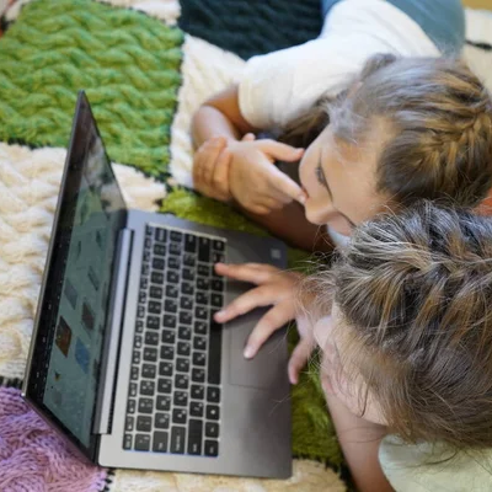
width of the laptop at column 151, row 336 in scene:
0.317 m
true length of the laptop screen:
0.334 m
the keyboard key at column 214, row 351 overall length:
0.083 m
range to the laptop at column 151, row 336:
1.112 m
